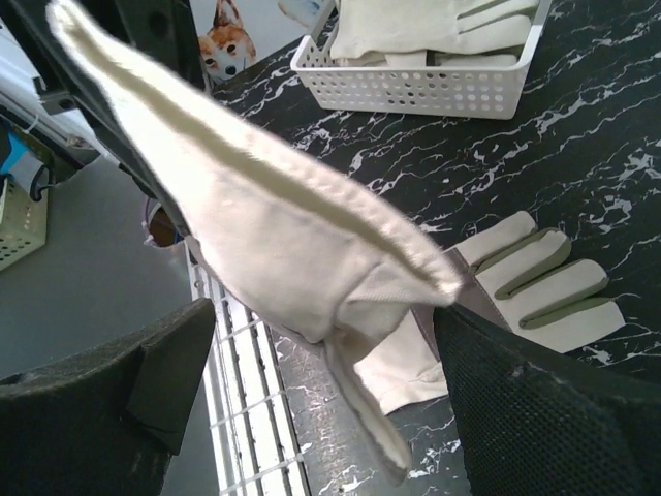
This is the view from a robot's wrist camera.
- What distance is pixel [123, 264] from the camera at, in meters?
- Around 0.606 m
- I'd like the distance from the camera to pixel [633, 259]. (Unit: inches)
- Around 14.5 in
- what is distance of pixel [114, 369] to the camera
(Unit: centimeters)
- Around 8.0 cm
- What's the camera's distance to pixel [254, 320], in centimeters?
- Around 48.4 cm
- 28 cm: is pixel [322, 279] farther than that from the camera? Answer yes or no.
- No
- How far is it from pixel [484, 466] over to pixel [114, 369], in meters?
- Around 0.090 m
